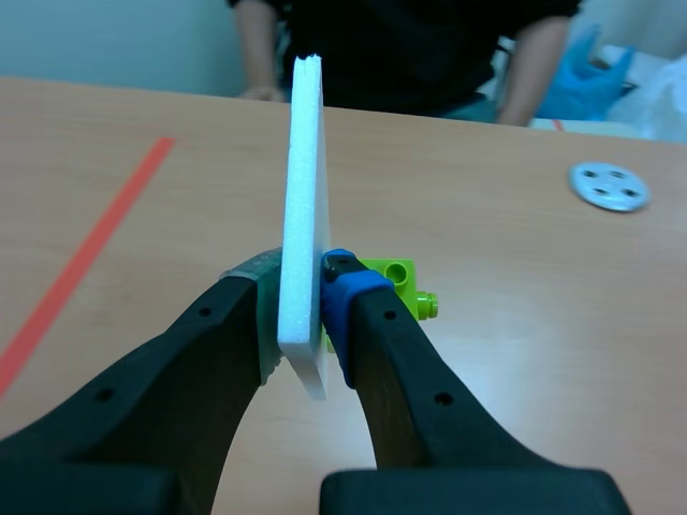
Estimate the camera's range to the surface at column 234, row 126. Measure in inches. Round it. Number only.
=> 19
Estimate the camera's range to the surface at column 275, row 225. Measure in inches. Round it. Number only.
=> 16
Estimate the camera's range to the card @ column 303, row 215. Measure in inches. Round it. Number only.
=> 4
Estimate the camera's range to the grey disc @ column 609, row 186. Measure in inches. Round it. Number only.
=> 18
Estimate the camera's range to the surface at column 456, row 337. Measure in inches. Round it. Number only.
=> 13
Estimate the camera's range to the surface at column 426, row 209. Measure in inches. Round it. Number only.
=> 17
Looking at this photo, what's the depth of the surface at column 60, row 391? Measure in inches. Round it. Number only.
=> 11
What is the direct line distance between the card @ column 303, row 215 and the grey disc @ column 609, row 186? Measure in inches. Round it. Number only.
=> 18
